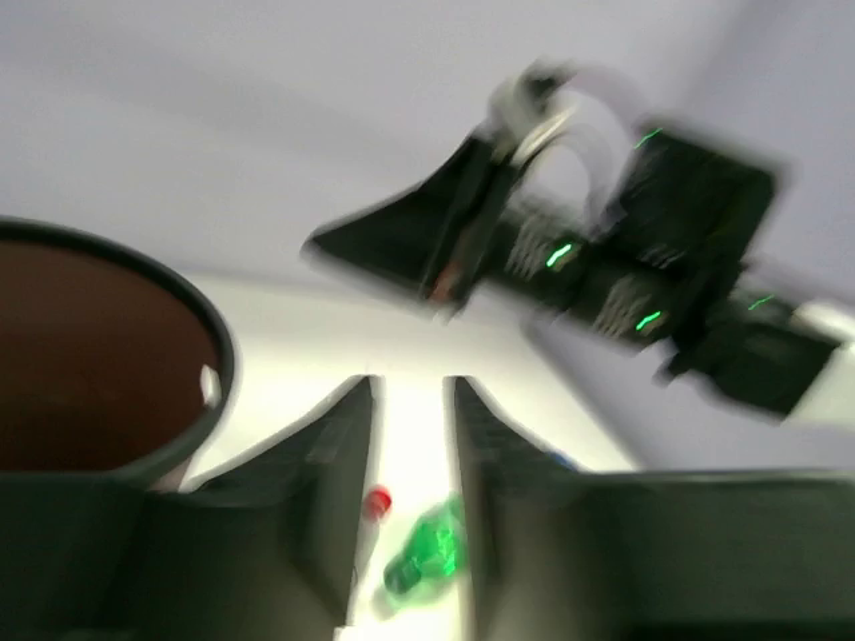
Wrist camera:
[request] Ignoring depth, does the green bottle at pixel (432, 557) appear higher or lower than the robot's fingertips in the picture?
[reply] Lower.
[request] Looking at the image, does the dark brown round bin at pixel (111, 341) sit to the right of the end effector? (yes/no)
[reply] No.
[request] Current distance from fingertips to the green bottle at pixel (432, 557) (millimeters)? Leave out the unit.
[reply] 385
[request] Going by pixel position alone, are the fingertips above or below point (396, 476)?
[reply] Above.
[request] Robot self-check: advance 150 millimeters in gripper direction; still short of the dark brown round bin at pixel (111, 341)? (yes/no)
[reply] No.
